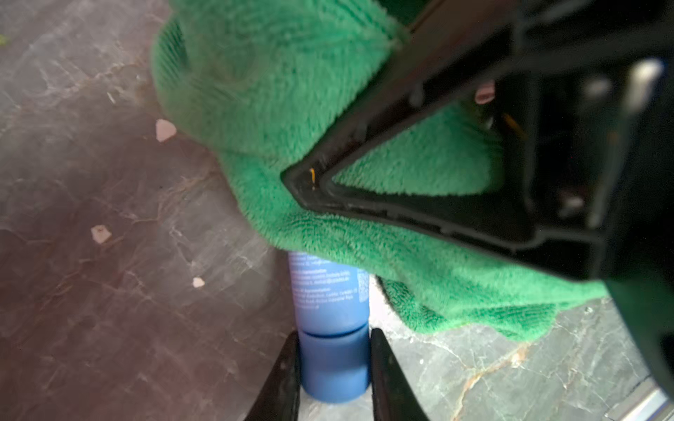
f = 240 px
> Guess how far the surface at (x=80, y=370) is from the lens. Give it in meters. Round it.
0.10
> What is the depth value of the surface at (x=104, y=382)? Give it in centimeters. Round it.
10
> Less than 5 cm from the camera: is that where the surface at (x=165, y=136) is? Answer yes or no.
No
